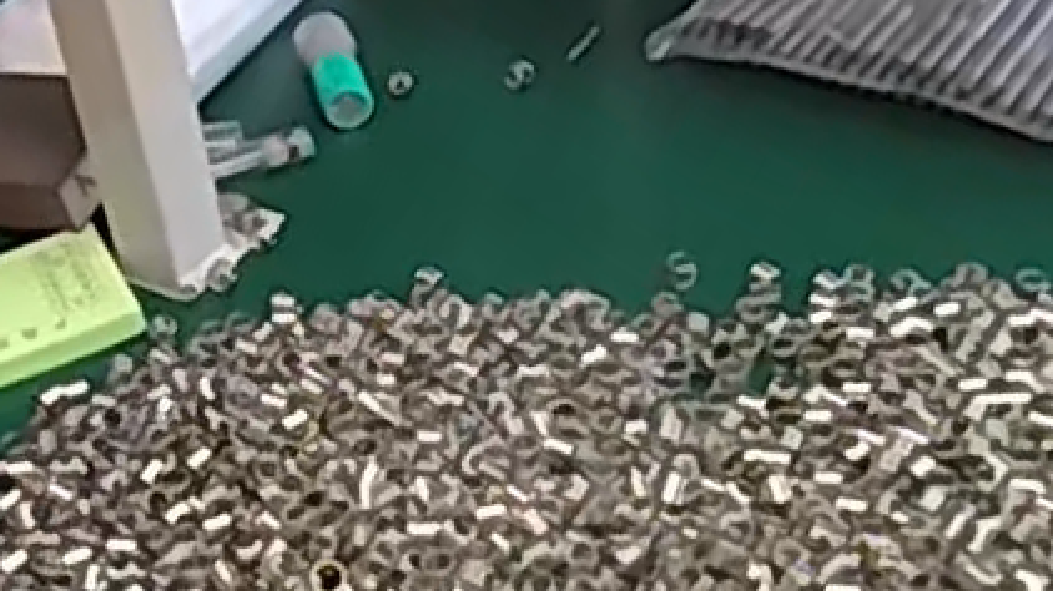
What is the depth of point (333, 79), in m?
0.71
